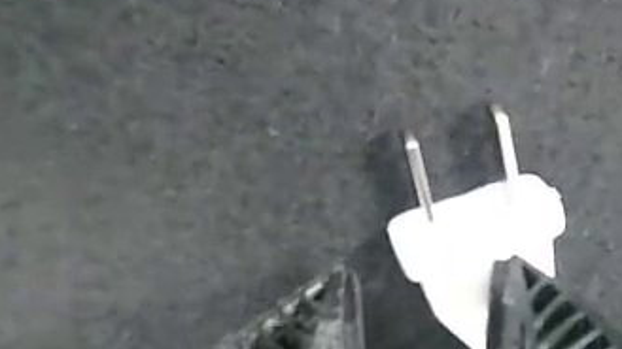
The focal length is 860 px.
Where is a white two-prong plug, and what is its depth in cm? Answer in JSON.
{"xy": [447, 240], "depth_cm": 12.5}
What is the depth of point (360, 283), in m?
0.126
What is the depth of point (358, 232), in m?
0.125
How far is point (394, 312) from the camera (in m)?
0.131
